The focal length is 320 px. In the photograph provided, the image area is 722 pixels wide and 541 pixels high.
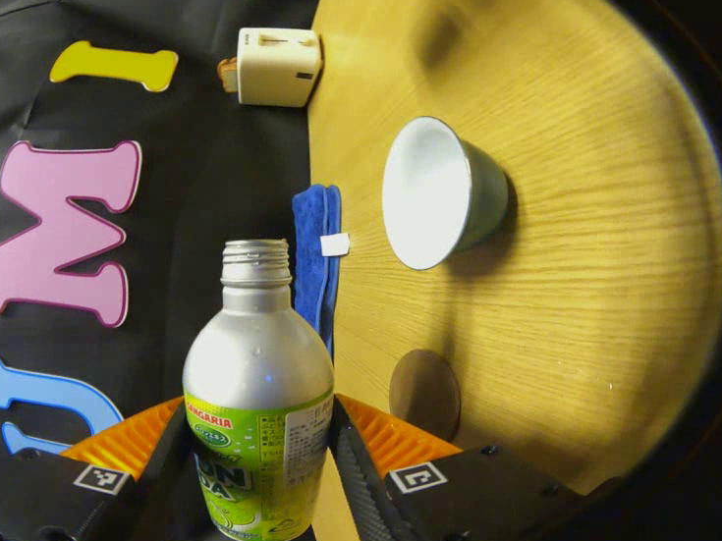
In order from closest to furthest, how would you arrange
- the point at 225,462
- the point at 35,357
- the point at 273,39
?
the point at 225,462 → the point at 35,357 → the point at 273,39

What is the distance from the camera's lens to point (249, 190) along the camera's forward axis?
43.4cm

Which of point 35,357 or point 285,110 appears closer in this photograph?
point 35,357

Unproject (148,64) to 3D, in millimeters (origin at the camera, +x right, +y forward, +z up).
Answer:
(-327, 336, 414)

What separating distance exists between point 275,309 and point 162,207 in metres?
0.374

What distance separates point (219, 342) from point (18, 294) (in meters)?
0.435

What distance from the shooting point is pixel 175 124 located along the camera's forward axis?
1.238 feet

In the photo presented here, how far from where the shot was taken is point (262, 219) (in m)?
0.441

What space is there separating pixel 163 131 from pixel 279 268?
0.444m

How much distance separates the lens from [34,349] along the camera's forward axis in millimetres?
242

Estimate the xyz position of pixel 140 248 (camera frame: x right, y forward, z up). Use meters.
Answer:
(-0.292, 0.345, 0.031)

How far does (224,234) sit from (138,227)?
0.415 ft

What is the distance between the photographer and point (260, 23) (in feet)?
1.209

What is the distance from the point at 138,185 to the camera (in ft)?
1.133

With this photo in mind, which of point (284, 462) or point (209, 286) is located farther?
point (209, 286)

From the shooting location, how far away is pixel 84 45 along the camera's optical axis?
0.260 meters

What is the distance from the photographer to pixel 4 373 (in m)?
0.202
